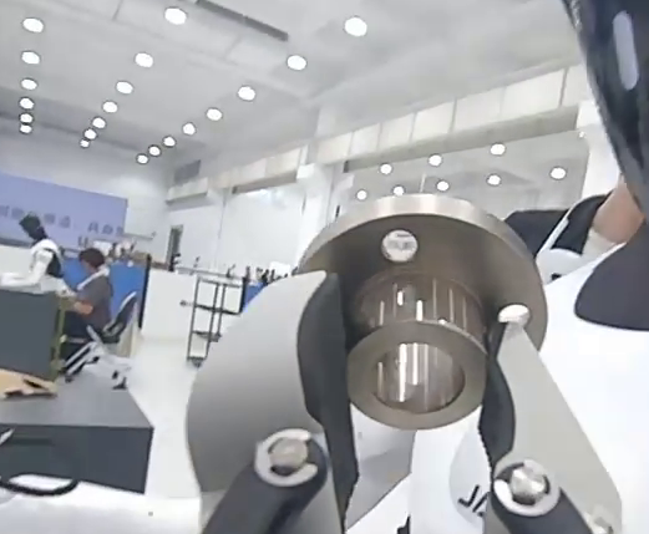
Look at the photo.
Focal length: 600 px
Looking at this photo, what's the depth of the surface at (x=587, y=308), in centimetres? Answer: ~29.7 centimetres.
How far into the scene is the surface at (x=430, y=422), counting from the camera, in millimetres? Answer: ~136 millimetres.
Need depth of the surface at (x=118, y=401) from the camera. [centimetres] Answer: ~136.1 centimetres.
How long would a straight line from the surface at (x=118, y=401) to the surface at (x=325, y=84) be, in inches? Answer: ~286.6 inches.
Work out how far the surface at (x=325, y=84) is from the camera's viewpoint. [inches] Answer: ~319.5 inches.
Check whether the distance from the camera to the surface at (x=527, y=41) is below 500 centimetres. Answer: No.
